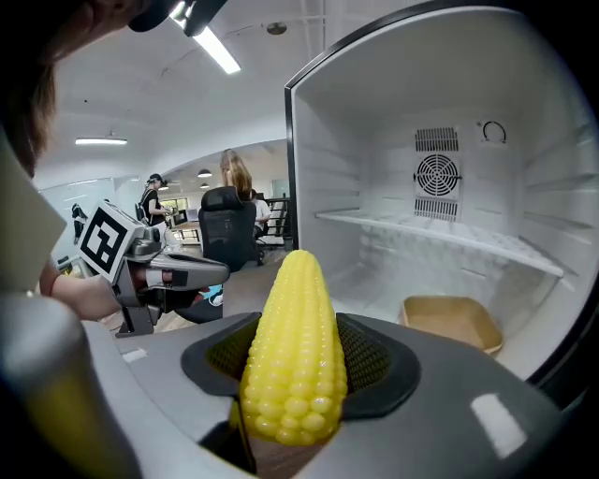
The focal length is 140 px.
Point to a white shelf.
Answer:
(439,234)

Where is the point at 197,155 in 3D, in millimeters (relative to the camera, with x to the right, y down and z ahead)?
(-2261, -1850, 2460)

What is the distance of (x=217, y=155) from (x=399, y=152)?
361.8 centimetres

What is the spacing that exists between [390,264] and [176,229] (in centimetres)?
269.3

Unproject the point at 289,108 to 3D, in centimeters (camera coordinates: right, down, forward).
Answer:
(-1.9, -23.6, 20.0)

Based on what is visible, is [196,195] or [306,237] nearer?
[306,237]

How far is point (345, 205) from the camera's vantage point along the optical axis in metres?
0.310

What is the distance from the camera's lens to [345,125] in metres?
0.256

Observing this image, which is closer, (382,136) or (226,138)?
(382,136)

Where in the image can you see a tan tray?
(449, 324)

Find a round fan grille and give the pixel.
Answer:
(437, 175)

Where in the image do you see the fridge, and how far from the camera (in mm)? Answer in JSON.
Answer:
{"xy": [374, 169], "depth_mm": 307}

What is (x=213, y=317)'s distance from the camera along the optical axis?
66.1 cm

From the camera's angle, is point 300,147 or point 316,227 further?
point 316,227

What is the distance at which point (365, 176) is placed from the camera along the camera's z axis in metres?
0.325

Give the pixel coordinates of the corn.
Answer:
[291,355]

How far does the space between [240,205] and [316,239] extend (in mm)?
850

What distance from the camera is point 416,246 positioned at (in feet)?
0.885

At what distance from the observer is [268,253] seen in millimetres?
2694

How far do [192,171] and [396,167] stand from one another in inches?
206.05

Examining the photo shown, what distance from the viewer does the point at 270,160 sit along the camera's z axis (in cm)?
327.6

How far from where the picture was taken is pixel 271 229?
10.043 ft
